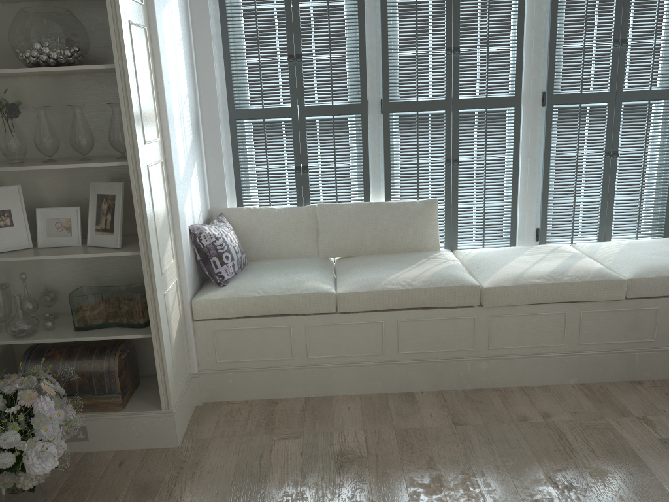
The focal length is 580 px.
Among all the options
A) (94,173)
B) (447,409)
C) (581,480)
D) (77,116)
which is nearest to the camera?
(581,480)

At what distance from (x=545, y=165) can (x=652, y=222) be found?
2.74 feet

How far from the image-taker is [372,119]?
3668mm

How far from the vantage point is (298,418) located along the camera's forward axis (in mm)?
3051

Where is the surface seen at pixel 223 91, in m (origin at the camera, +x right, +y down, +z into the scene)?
(-0.69, -0.99, 3.60)

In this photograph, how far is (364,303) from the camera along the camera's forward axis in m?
3.12

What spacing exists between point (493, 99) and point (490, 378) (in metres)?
1.69

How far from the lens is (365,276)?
326 centimetres

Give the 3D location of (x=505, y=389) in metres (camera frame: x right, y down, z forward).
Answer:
(0.96, 0.78, 3.24)

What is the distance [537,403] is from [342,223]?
1533 millimetres

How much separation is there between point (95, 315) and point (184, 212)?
2.24ft

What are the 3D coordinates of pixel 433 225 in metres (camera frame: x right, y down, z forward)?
(0.63, -0.16, 3.68)

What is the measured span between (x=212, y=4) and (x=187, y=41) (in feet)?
1.10

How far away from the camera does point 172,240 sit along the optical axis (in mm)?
2920

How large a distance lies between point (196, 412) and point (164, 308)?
740 mm

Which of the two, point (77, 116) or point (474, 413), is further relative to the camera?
point (474, 413)

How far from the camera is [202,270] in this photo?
344cm

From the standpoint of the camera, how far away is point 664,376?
3271 millimetres

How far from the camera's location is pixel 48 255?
8.67 feet

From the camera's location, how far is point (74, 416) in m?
2.48

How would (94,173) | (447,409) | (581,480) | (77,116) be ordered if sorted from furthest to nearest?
(447,409) → (94,173) → (77,116) → (581,480)

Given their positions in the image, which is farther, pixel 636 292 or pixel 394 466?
pixel 636 292

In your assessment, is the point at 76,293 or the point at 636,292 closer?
the point at 76,293
